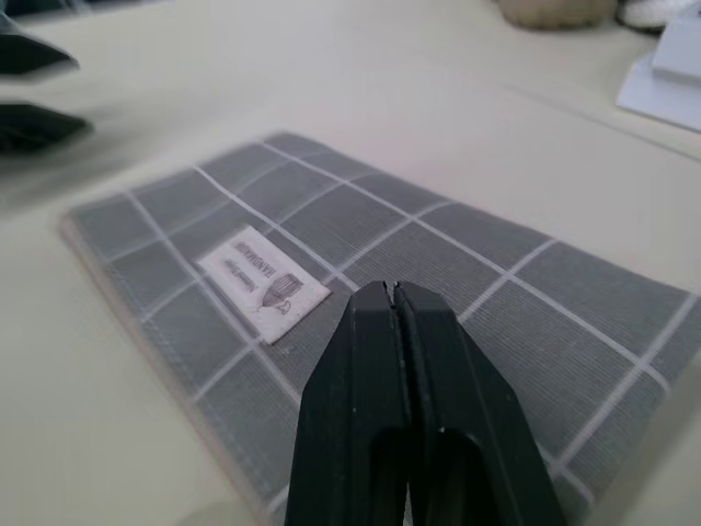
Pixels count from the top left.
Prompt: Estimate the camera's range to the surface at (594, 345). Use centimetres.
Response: Somewhere near 10.8 cm.

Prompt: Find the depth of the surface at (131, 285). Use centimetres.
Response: 15.3 cm, roughly.

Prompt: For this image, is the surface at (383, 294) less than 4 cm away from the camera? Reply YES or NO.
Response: NO.

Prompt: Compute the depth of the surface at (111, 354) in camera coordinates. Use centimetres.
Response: 13.9 cm from the camera.

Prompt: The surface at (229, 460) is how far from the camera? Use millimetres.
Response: Approximately 105 mm.

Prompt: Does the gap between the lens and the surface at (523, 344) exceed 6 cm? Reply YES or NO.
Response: YES.

